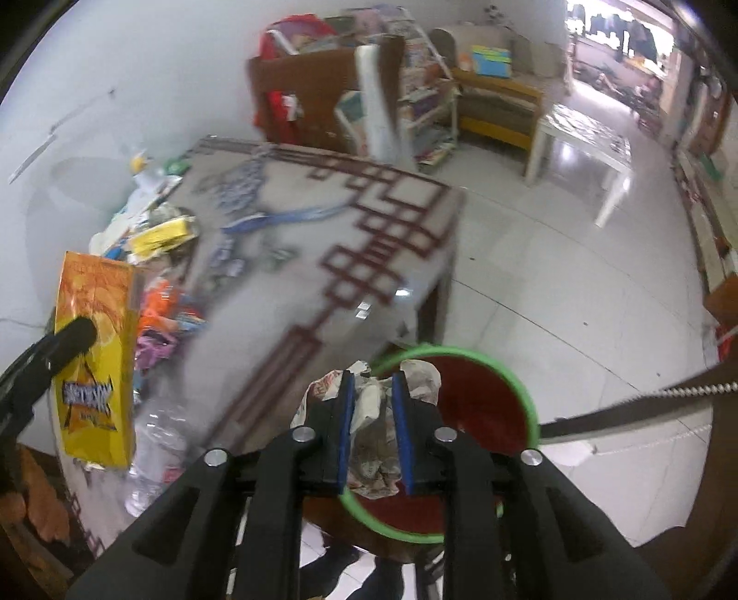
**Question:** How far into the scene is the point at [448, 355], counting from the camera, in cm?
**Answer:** 34.0cm

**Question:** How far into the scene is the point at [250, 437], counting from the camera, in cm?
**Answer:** 24.8cm

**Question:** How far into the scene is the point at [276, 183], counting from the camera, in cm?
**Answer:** 44.5cm

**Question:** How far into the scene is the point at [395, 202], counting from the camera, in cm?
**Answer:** 36.2cm

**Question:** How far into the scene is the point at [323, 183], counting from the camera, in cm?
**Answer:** 41.6cm

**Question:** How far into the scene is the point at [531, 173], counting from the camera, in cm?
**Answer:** 130.7cm

